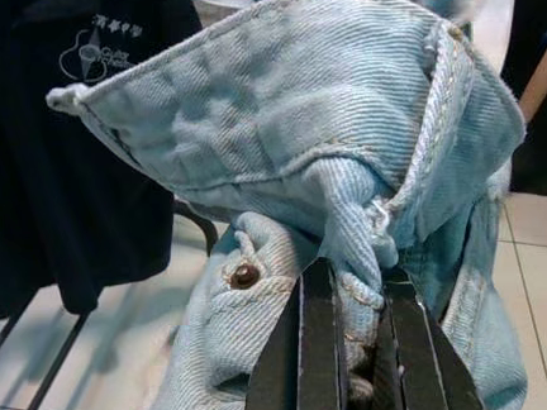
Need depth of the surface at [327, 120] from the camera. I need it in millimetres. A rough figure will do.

about 108 mm

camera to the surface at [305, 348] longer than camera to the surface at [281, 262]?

no

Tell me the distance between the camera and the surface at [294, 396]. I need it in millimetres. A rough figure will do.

about 71 mm

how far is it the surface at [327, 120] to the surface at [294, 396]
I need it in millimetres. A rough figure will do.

about 58 mm

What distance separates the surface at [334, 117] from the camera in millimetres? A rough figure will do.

about 106 mm

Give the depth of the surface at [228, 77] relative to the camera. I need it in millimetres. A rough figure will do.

about 125 mm

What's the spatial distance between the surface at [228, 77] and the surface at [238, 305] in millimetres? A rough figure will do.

about 54 mm

